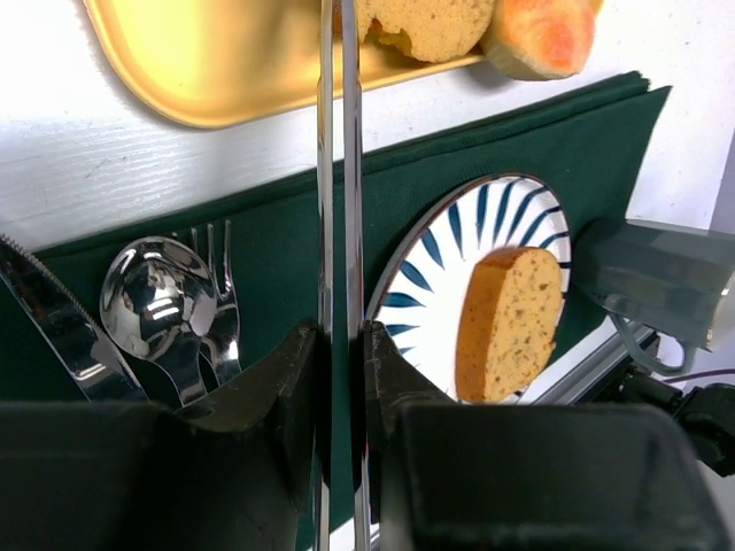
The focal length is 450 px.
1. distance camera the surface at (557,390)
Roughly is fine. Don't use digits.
Four hundred seventy-two millimetres
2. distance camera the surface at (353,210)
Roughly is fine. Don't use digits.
One hundred thirty-six millimetres
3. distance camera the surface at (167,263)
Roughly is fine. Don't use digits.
One hundred fifty-two millimetres
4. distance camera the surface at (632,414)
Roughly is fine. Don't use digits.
Thirty-five millimetres
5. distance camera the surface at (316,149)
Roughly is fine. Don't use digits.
Two hundred seven millimetres
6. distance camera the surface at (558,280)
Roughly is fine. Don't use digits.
Three hundred thirteen millimetres
